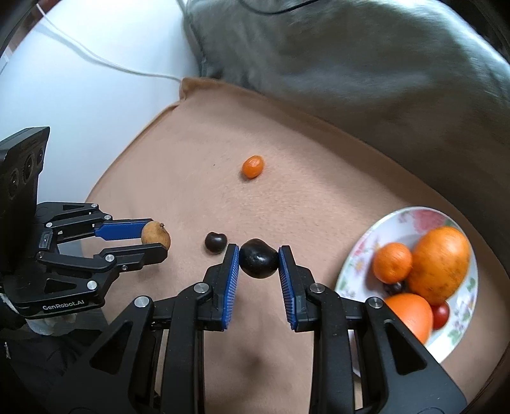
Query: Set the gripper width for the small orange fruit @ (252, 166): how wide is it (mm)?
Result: My estimate is 33 mm.
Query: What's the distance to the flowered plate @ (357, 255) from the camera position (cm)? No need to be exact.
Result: Close to 15 cm.
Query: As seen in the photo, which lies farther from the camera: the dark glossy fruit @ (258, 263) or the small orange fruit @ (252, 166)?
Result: The small orange fruit is further.
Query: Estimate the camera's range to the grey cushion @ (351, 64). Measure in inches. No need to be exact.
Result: It's roughly 5 in from the lens.
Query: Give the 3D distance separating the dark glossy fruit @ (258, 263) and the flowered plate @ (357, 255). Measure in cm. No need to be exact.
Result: Around 10 cm.
